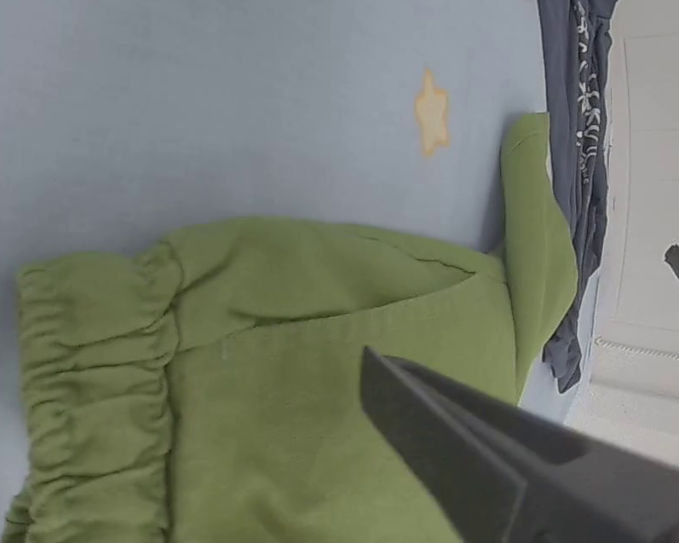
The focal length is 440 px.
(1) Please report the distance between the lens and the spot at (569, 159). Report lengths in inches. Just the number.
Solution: 17.7
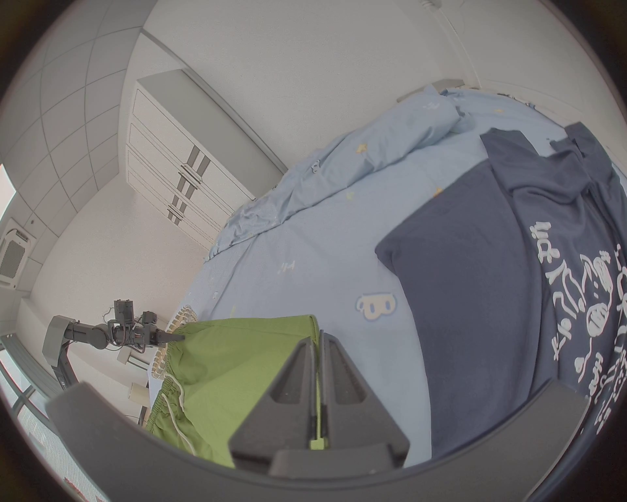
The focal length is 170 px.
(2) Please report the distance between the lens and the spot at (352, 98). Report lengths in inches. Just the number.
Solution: 37.4
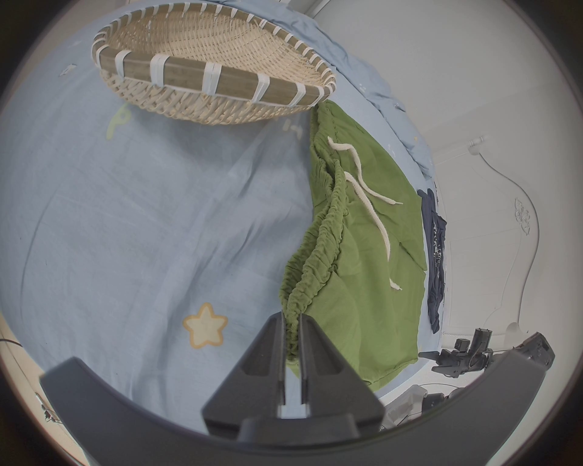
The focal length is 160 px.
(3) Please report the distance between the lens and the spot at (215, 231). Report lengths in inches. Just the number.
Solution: 4.8
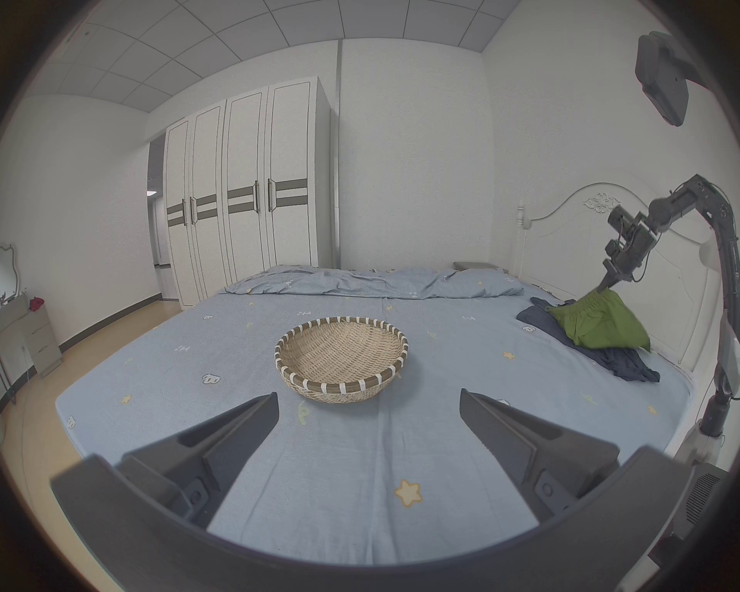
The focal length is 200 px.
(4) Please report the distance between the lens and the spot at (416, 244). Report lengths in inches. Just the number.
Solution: 73.7
